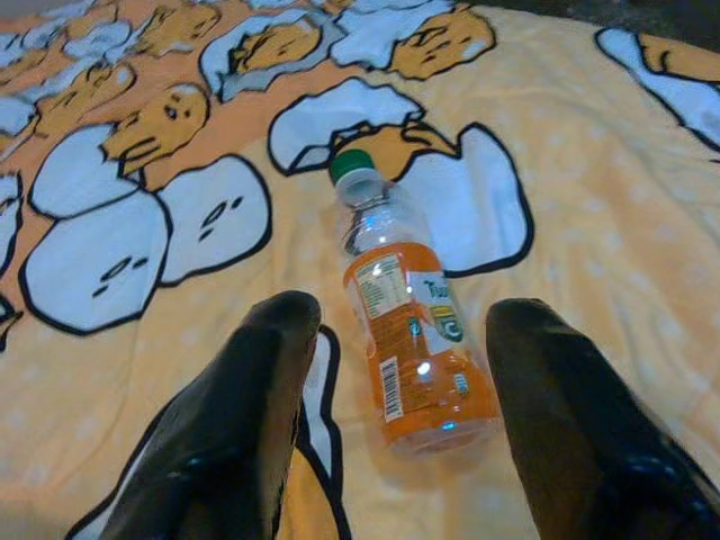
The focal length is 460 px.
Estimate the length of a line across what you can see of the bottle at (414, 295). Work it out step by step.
Physical size ≈ 5.0 cm
Opposite edges: (355, 311), (448, 286)
Size in pixels = √((448 − 355)² + (311 − 286)²) = 96 px
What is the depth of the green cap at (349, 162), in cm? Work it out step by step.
Physical size ≈ 2.9 cm
Opposite edges: (330, 171), (369, 155)
Size in pixels = √((369 − 330)² + (171 − 155)²) = 42 px
Distance = focal length × physical size ÷ size in pixels = 460 × 2.9 ÷ 42 = 31.8 cm
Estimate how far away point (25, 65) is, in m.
0.66
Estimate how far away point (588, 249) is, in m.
0.26
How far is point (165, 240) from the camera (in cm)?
33.2
